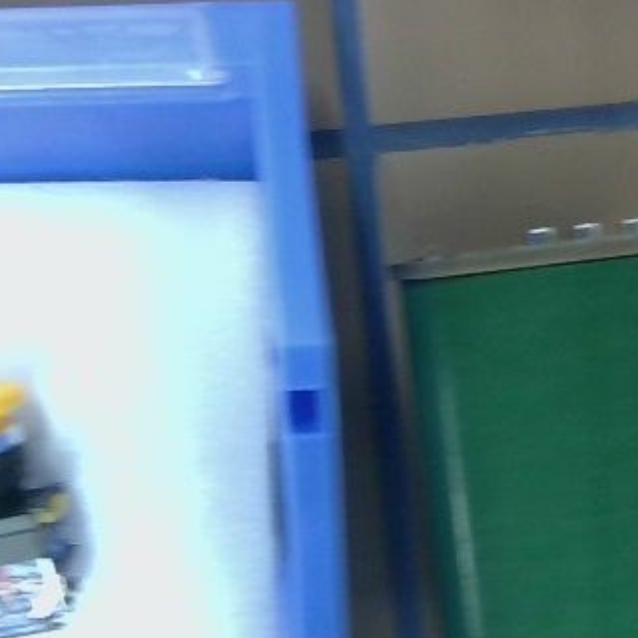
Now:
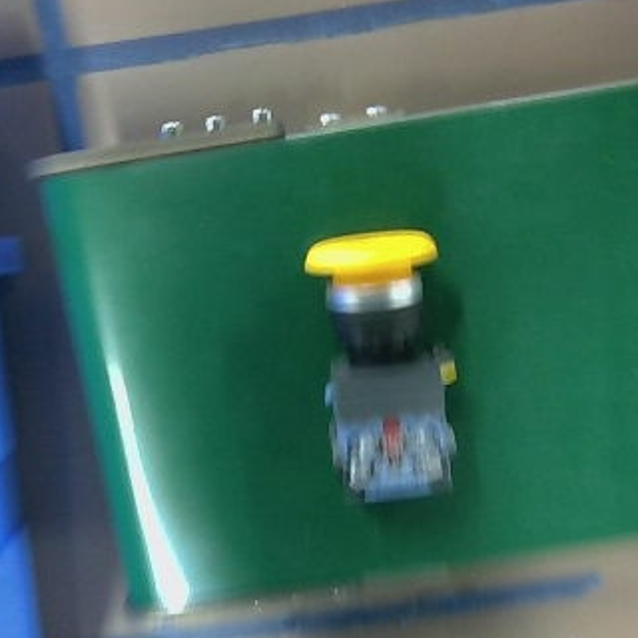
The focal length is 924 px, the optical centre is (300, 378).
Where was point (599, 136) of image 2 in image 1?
out of view
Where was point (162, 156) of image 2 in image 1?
[551, 265]
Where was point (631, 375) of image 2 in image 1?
out of view
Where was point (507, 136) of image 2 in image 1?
out of view
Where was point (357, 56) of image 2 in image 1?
out of view
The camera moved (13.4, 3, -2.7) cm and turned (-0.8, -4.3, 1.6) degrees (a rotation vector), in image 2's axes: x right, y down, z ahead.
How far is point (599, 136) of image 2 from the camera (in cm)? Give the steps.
Match in image 1: out of view, so can't triangulate
Depth ≈ 28.6 cm
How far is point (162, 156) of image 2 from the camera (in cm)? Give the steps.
Match in image 1: (551, 265)
Lens distortion: small
Without the rotation = (551, 265) rotated by (0.8, 4.3, -1.6) degrees = (624, 241)
Parallax in x = 624 - 162 = 462 px
Pixels from centre = 624 - 300 = 324 px
Depth = (focal length * move right - pixels from centre * move ahead) / parallax = (924 * 13.4 - 324 * (-2.7)) / 462 = (12381.6 - (-874.8)) / 462 = 13256.4 / 462 = 28.7 cm
